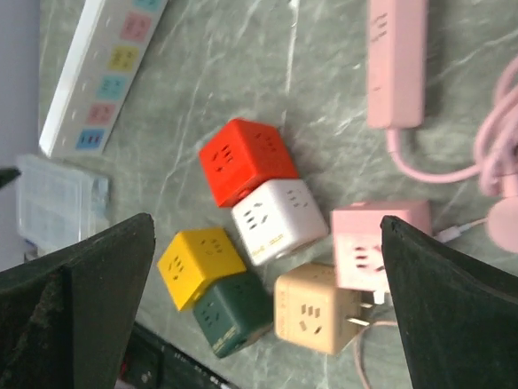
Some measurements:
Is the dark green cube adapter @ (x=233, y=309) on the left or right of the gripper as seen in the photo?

left

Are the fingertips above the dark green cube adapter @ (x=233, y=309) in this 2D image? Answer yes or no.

yes

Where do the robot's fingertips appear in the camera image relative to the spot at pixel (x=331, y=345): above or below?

above

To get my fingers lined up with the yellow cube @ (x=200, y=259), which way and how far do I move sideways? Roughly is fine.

left: 3 inches

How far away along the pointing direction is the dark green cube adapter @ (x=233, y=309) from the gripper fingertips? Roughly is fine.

2 inches

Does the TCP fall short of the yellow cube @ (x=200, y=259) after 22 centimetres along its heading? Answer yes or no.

no

